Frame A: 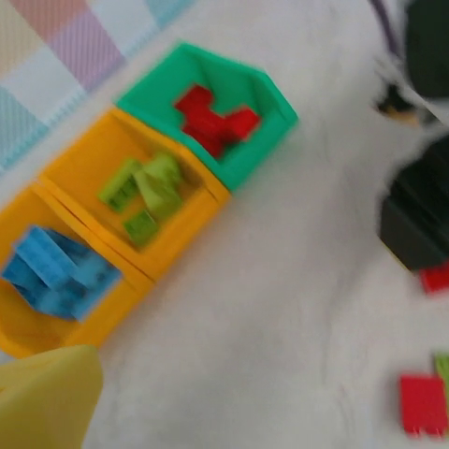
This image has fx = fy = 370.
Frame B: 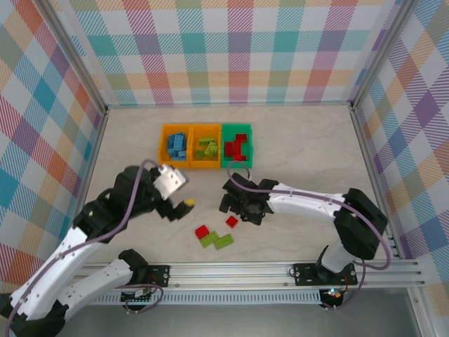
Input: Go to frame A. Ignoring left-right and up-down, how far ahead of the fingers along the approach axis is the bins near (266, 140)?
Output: ~343 millimetres.
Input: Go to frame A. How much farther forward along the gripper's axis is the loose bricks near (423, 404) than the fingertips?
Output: ~116 millimetres.
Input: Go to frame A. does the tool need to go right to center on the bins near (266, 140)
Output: No.
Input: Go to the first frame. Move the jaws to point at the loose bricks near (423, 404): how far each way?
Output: 106 millimetres to the right / 165 millimetres down.
